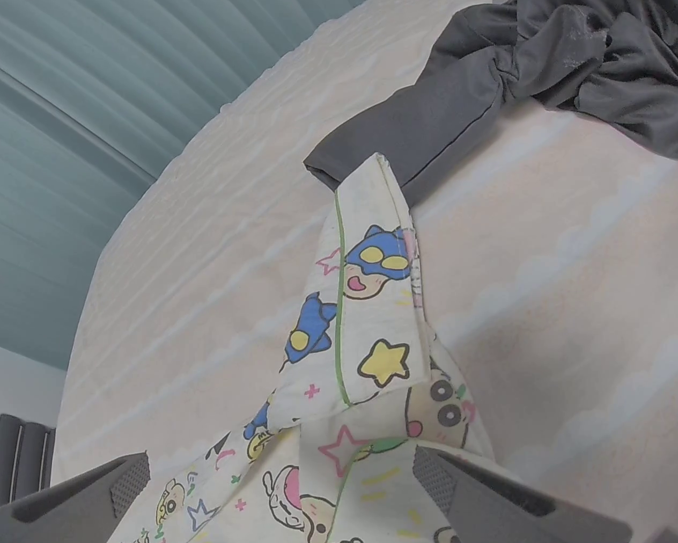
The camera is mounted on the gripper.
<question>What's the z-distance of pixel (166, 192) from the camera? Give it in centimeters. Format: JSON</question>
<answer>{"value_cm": 64.7}</answer>
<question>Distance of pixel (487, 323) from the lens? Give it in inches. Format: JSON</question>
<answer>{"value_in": 5.5}</answer>
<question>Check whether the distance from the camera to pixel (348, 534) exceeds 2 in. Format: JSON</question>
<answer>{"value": true}</answer>
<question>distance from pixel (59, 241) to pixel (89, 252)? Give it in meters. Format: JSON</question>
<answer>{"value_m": 0.171}</answer>
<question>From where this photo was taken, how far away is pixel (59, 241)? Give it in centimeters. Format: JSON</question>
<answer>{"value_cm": 95.0}</answer>
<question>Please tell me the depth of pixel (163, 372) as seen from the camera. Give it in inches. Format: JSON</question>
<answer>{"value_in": 9.9}</answer>
